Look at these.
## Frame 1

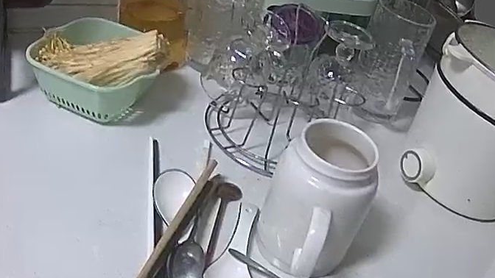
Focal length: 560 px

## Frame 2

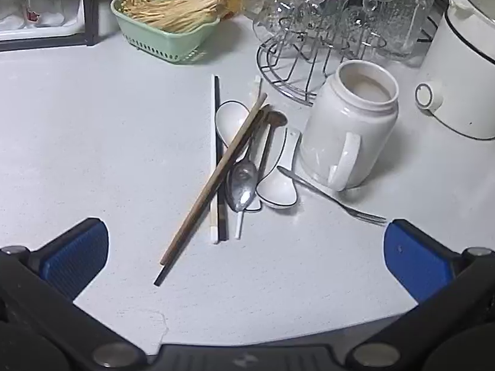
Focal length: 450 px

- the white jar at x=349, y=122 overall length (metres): 0.147
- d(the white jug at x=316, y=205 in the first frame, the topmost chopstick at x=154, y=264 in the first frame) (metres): 0.141
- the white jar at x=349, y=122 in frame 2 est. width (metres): 0.084
